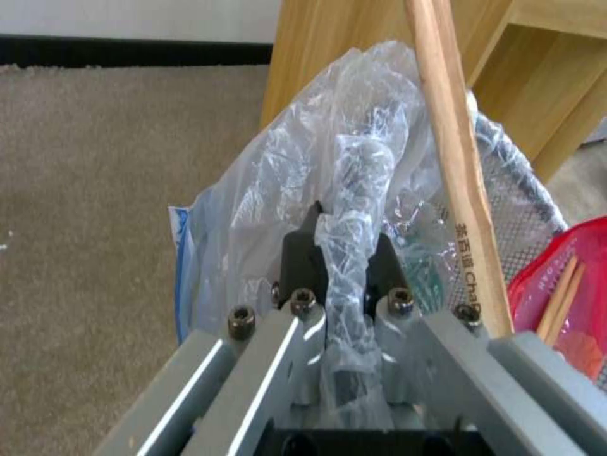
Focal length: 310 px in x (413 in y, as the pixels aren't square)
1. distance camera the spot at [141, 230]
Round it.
50 centimeters.
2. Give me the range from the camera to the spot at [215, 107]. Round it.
74 centimeters.
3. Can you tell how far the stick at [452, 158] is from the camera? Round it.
12 centimeters.
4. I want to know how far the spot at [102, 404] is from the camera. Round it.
36 centimeters.
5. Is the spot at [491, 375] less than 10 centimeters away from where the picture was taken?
Yes.
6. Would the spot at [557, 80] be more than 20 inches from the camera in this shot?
Yes.
